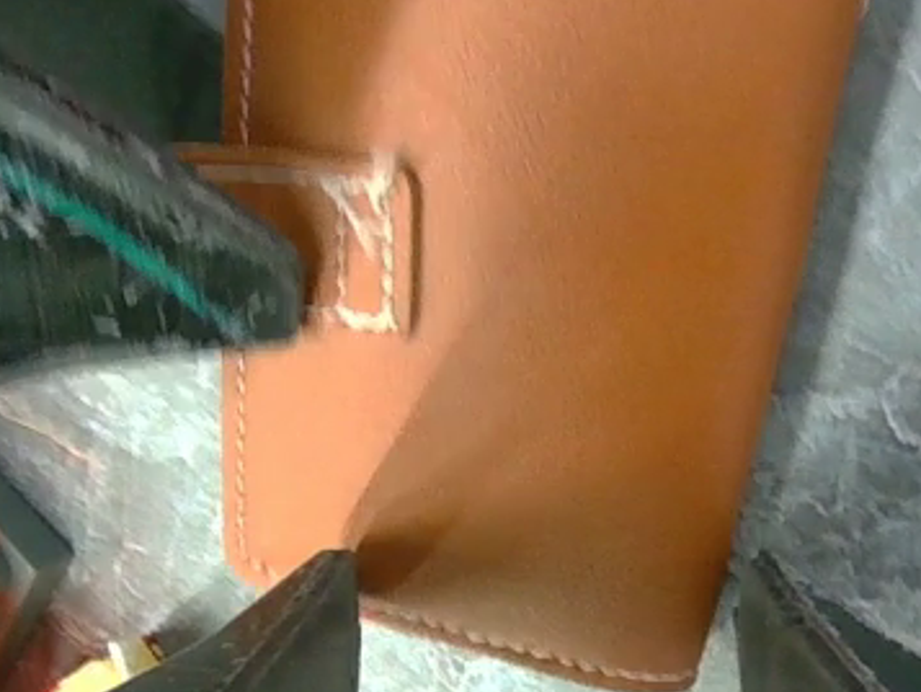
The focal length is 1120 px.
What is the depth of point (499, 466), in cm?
14.5
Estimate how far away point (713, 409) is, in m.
0.137
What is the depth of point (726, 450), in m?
0.139
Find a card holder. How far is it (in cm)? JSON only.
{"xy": [545, 1], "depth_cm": 12.6}
